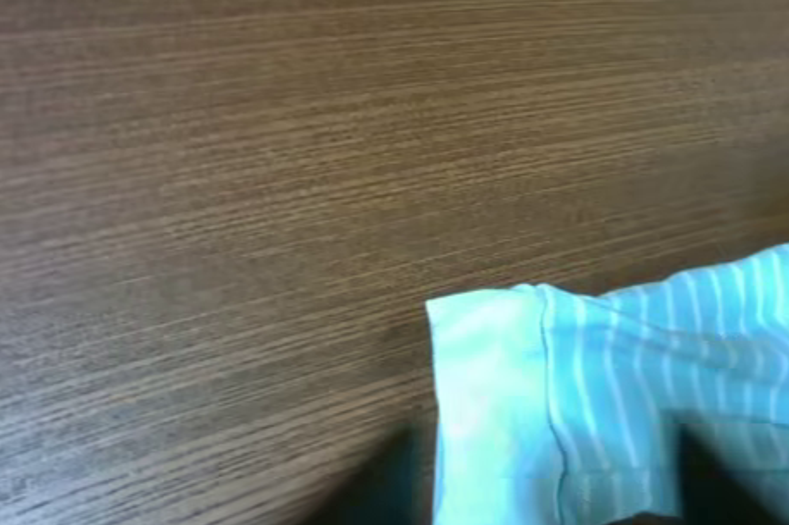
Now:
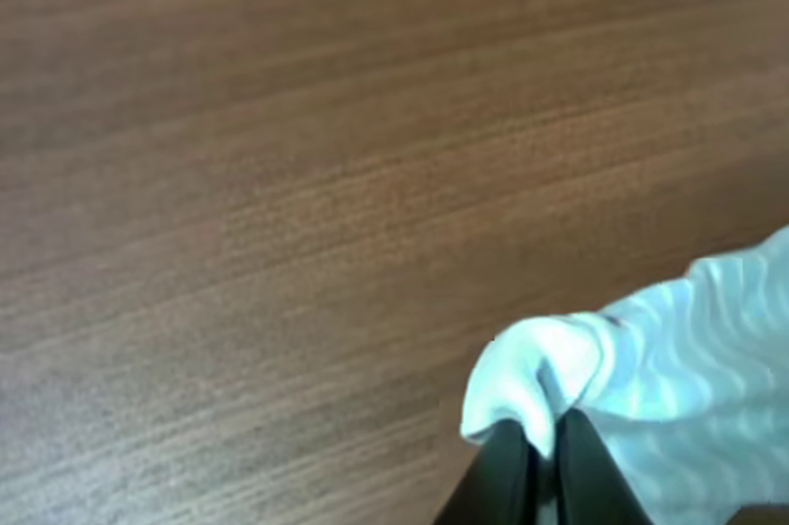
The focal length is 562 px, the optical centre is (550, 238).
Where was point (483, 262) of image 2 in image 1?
[478, 215]
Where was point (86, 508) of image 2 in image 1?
out of view
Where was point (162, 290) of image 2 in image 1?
[102, 214]
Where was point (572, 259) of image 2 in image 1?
[570, 220]
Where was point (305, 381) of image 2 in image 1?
[275, 328]
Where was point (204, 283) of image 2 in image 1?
[155, 211]
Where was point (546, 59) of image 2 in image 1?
[547, 19]
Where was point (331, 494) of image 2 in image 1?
[302, 455]
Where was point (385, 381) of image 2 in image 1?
[367, 333]
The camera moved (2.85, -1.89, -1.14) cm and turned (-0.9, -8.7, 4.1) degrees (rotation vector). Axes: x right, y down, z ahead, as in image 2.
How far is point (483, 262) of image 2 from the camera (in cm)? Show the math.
Same point in image 1: (478, 215)
Lens distortion: small
Without the rotation = (478, 215) rotated by (0.9, 8.7, -4.1) degrees = (562, 208)
Disparity in x = 562 - 483 = 79 px
Pixels from centre = 562 - 550 = 12 px
Depth = (focal length · move right - pixels from centre · move ahead) / disparity = (562 · 2.85 - 12 · (-1.14)) / 79 = (1601.7 - (-13.68)) / 79 = 1615.38 / 79 = 20.4 cm
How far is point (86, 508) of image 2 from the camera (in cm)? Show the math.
Same point in image 1: out of view, so can't triangulate
Depth by eye ≈ 16.5 cm
